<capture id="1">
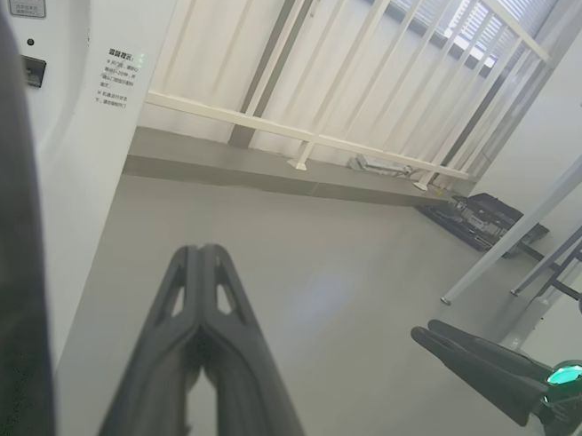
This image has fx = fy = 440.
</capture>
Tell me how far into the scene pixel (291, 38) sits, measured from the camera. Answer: 140.4 cm
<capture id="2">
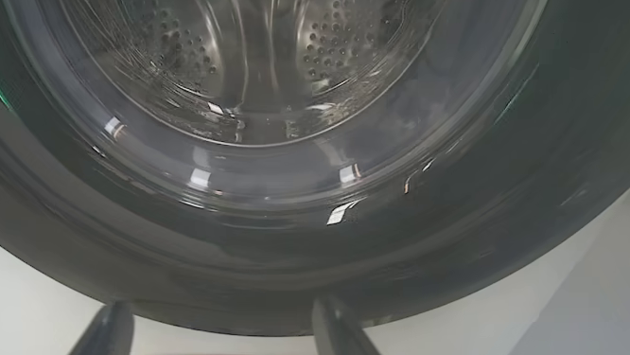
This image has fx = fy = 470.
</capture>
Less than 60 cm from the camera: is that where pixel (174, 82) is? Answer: yes
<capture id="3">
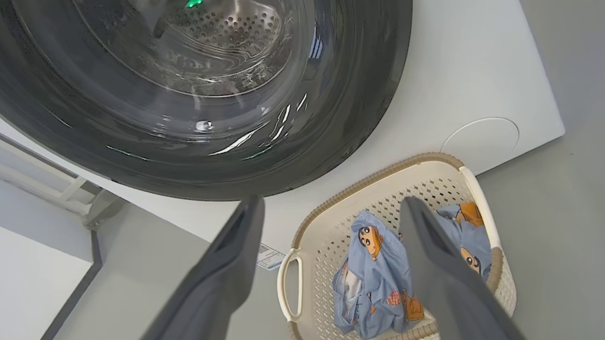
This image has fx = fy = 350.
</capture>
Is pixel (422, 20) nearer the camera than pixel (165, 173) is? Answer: yes
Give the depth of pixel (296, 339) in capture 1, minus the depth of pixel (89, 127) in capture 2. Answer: 69.5 cm
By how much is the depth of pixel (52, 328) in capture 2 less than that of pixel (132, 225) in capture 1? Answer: 67.9 cm
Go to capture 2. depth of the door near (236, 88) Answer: 33.6 cm
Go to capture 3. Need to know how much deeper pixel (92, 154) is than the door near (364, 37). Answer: 14.3 cm
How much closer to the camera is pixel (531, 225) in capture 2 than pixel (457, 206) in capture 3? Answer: 13.7 cm
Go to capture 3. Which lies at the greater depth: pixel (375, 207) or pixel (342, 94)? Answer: pixel (375, 207)
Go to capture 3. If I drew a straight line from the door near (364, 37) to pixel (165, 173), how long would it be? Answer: 31.2 cm
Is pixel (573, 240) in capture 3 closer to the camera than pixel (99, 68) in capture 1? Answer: no
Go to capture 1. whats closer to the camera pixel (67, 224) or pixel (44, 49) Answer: pixel (44, 49)
